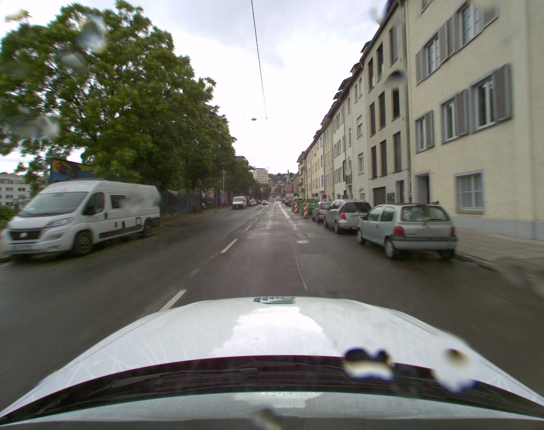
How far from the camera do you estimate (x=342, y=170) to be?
2967 centimetres

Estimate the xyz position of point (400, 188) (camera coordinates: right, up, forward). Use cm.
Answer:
(787, 165, 1568)

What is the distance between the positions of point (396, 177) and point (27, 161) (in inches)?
867

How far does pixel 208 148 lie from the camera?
1678 centimetres

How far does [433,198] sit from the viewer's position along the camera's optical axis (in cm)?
1249

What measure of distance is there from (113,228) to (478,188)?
45.3ft

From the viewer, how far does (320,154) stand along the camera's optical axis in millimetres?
43804

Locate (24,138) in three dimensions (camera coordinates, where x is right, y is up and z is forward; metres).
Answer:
(-12.38, 3.78, 12.58)

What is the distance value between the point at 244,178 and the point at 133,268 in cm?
5946

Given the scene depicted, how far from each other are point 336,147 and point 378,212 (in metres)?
26.1

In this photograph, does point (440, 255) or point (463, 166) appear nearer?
point (440, 255)

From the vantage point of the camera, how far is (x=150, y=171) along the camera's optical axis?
19992 millimetres

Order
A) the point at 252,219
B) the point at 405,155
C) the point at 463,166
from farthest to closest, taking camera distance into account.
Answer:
1. the point at 252,219
2. the point at 405,155
3. the point at 463,166

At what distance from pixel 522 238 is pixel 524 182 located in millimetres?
1687

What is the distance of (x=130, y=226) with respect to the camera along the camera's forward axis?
34.5 feet

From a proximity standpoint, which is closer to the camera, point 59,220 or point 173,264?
point 173,264

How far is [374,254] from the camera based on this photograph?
7.32 meters

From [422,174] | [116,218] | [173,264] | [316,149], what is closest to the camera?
[173,264]

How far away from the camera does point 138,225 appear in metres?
11.0

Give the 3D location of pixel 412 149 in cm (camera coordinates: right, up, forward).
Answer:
(773, 358, 1400)

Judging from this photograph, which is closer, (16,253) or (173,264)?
(173,264)

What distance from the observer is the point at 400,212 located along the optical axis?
21.2 feet

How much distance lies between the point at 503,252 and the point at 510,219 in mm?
2814
